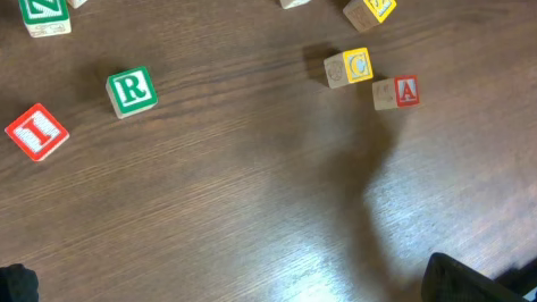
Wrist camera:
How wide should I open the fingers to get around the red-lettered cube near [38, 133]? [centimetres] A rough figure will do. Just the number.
3
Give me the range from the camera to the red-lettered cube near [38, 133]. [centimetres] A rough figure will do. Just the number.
26
